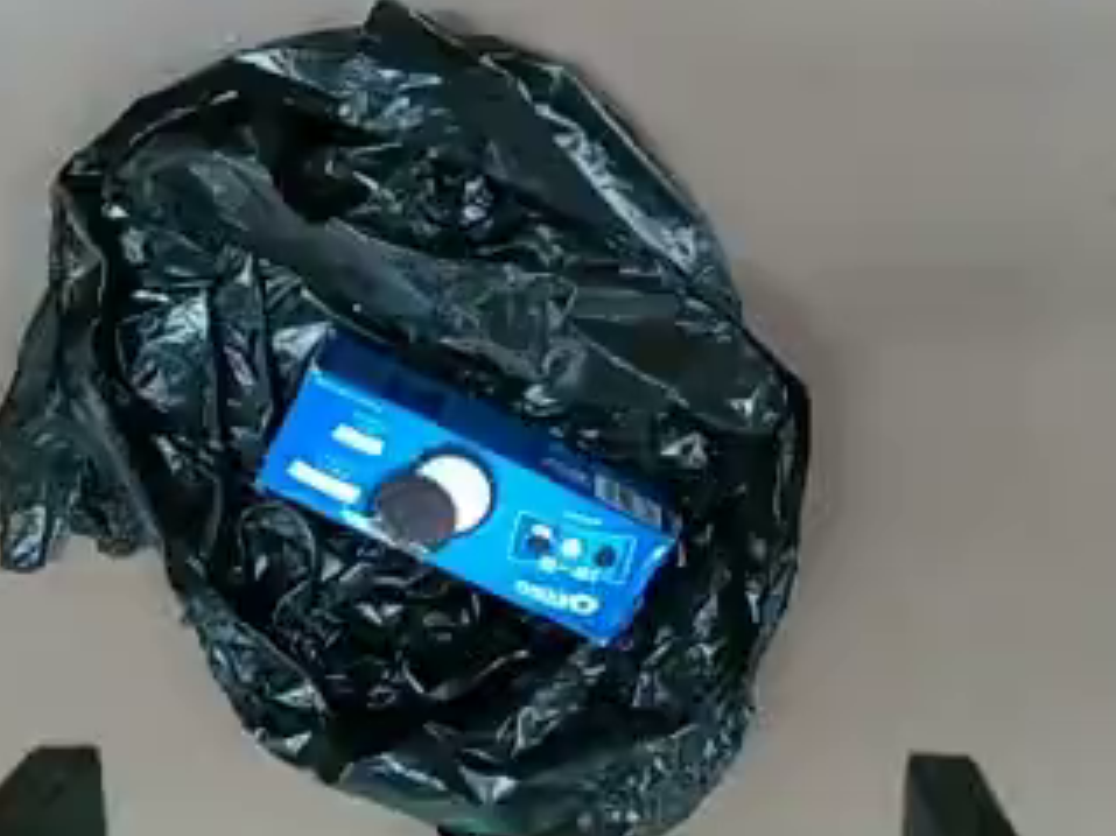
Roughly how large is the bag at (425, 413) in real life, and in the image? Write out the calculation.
Real span: about 37.1 cm
Endpoints: (68, 164), (766, 651)
Apparent span = sqrt((766 - 68)^2 + (651 - 164)^2) = 851 px
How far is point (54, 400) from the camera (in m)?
0.61
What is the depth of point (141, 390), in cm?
61.2
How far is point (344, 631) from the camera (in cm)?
65.3
